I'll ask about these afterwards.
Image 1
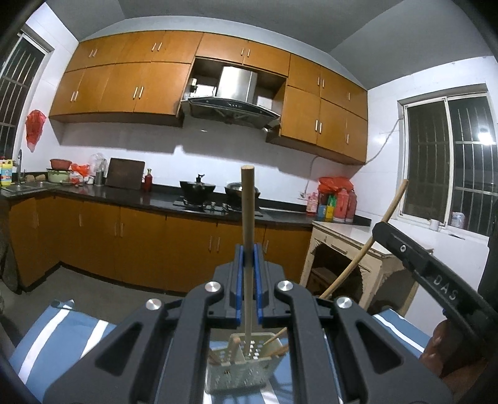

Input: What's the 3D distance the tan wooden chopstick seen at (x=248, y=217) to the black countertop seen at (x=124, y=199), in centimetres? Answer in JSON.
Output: {"answer_cm": 149}
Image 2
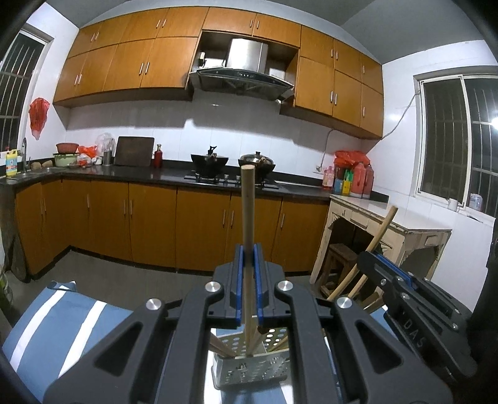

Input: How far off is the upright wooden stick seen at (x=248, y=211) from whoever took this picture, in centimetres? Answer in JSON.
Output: {"answer_cm": 10}
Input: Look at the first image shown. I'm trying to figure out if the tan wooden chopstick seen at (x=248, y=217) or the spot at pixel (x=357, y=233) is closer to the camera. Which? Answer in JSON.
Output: {"answer": "tan wooden chopstick seen at (x=248, y=217)"}
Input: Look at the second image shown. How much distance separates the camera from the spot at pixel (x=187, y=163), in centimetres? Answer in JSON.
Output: {"answer_cm": 172}
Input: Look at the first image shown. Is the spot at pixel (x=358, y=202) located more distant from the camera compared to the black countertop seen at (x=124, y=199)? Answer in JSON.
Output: {"answer": true}
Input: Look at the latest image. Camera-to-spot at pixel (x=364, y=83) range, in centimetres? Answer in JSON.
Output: {"answer_cm": 144}
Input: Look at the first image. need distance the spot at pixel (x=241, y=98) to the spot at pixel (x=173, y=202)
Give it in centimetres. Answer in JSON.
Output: {"answer_cm": 107}
